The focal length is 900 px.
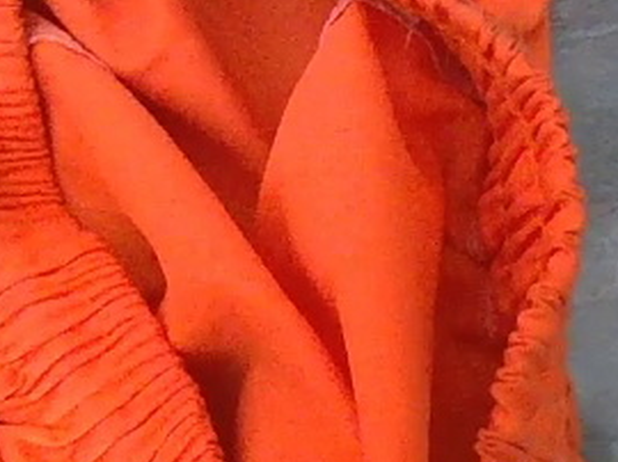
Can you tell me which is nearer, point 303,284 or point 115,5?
point 303,284

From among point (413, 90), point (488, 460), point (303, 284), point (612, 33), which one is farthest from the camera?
point (612, 33)

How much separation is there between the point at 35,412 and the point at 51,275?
27mm

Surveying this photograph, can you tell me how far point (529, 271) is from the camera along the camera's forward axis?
6.30 inches

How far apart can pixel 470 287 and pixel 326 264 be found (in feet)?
0.11

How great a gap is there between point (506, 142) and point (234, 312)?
2.41 inches

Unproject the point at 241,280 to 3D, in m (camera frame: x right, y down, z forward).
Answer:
(-0.012, 0.009, 0.164)

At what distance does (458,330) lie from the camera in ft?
0.57

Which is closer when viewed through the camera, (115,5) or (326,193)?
(326,193)

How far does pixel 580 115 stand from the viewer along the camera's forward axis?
8.17 inches

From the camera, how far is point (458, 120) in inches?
7.37

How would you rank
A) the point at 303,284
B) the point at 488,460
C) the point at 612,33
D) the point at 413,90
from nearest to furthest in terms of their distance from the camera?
the point at 488,460 < the point at 303,284 < the point at 413,90 < the point at 612,33

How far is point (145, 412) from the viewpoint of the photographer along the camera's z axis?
0.529 ft

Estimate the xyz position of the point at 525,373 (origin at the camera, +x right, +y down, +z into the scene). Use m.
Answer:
(0.036, 0.024, 0.144)

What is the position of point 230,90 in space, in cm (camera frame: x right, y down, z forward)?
(-1.6, -3.0, 19.7)

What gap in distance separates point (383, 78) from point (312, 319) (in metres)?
0.05

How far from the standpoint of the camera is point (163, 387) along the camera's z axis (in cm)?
16.3

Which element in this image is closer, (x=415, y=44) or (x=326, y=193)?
(x=326, y=193)

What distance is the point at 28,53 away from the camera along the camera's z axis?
0.20 meters

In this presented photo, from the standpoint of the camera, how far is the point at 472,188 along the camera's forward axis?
0.18m

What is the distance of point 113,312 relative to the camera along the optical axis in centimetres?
17.4

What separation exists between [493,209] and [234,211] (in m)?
0.05

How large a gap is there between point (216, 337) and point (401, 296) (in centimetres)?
3.6
